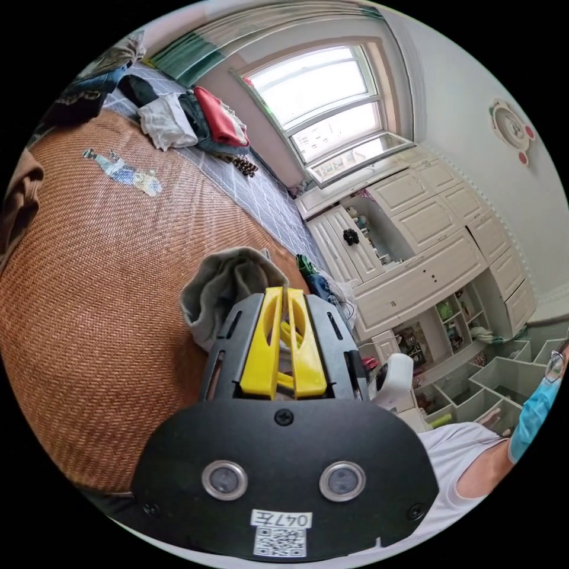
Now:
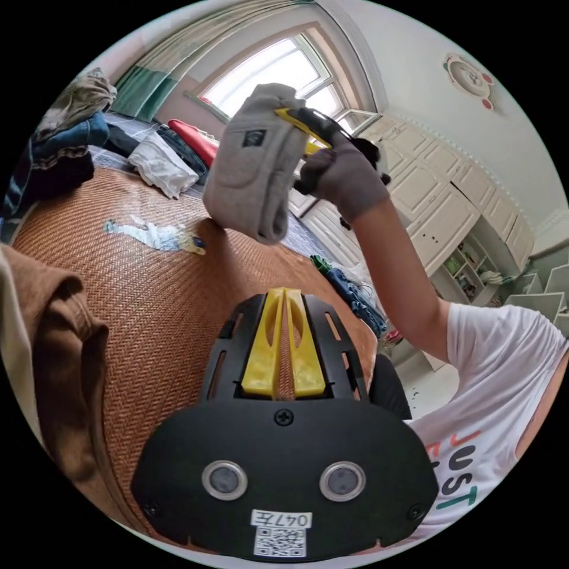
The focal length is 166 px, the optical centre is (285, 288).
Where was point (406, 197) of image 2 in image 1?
[416, 228]
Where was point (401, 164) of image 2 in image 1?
[421, 196]
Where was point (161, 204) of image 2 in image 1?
[144, 150]
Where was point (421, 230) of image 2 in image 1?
[422, 265]
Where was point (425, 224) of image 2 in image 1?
[428, 260]
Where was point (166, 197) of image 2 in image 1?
[153, 147]
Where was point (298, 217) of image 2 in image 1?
[304, 219]
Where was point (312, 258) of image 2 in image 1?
[298, 257]
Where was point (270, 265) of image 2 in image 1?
[231, 237]
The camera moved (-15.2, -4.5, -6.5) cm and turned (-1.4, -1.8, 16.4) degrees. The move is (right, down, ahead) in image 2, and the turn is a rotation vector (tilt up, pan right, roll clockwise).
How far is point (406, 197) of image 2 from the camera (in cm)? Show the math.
Same point in image 1: (416, 228)
Lens distortion: too large to triangulate
Depth ≈ 167.4 cm
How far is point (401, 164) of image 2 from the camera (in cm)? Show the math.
Same point in image 1: (421, 196)
Lens distortion: too large to triangulate
Depth ≈ 164.9 cm
